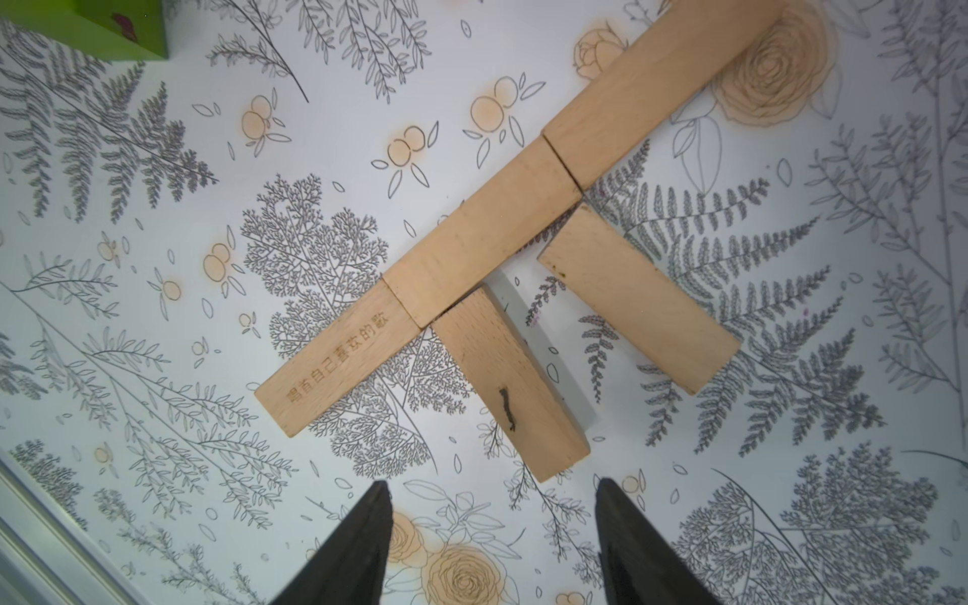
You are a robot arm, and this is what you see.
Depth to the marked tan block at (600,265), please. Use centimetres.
12.0

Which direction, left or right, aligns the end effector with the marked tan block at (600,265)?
right

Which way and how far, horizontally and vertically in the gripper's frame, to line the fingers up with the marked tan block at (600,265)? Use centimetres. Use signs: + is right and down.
[3.9, -4.5]

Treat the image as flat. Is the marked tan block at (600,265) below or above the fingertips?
above

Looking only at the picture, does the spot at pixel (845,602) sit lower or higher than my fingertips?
lower

